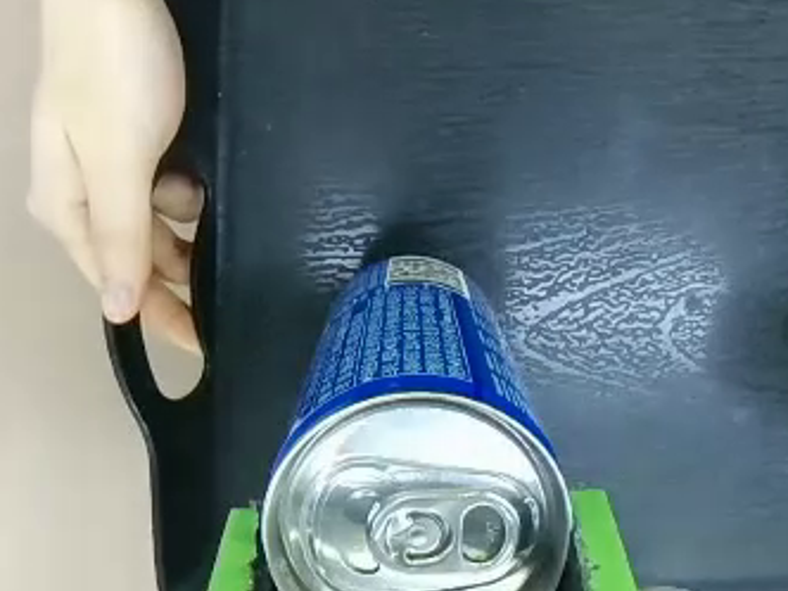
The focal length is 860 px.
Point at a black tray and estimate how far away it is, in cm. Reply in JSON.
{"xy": [665, 62], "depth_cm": 28.7}
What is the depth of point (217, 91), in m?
0.299
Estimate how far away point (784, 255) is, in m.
0.295
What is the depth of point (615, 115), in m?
0.292
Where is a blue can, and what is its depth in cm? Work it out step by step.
Location: (414, 447)
Edges: (262, 535), (529, 412)
Size in pixels = √((529 - 262)² + (535 - 412)²) = 294 px
True size ≈ 4.9 cm
Depth = focal length · true size / size in pixels = 860 · 4.9 / 294 = 14.3 cm
